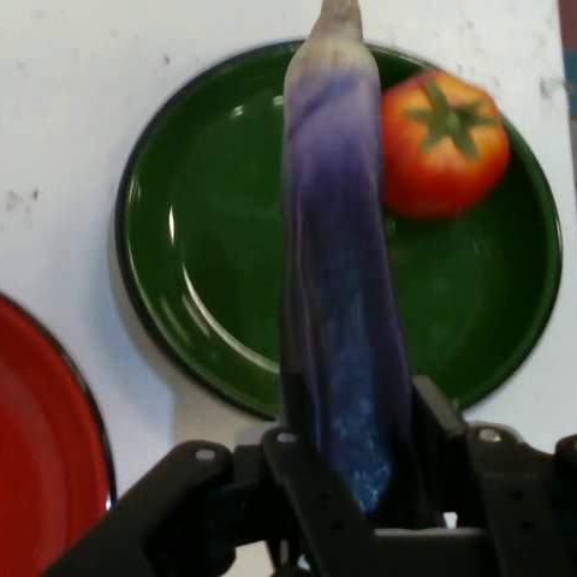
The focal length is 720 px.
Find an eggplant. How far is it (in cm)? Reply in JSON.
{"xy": [339, 278], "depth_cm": 17.0}
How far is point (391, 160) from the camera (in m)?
0.364
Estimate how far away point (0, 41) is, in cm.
42.9
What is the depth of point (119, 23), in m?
0.439
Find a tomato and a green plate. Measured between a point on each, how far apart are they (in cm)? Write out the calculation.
Tomato: pixel (447, 143), depth ≈ 35.4 cm
Green plate: pixel (201, 265), depth ≈ 38.3 cm
Difference across the image ≈ 13.3 cm
Depth difference = 38.3 - 35.4 = 2.9 cm
Total distance = √(difference across the image² + depth difference²) = √(13.3² + 2.9²) = 13.6 cm
